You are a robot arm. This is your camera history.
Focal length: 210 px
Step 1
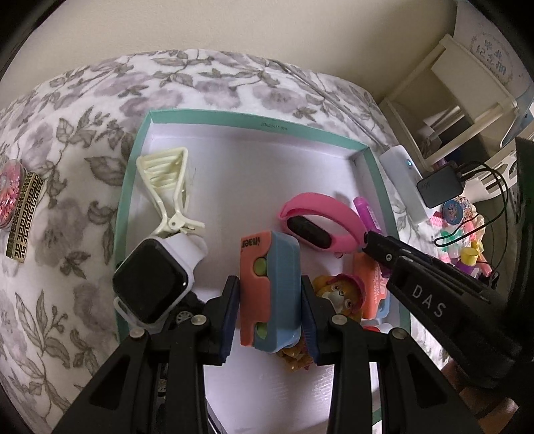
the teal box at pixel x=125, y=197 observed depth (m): 0.109
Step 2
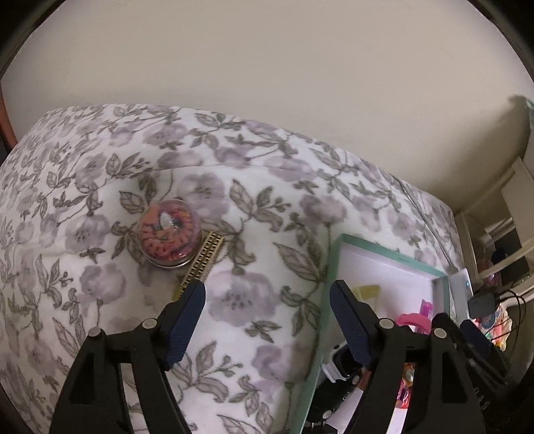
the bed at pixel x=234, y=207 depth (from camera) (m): 0.242
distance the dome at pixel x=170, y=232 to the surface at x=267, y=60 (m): 0.302
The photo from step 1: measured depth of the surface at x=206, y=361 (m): 0.065
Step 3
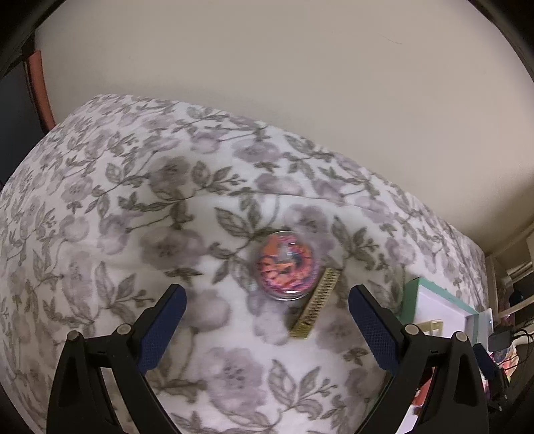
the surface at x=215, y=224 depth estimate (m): 0.236
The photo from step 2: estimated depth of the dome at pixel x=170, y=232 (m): 0.189
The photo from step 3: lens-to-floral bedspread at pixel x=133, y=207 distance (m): 0.225
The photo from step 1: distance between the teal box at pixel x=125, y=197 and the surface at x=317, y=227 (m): 0.143
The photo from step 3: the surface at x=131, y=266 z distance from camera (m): 0.190
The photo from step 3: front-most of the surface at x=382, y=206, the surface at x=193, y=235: surface at x=193, y=235
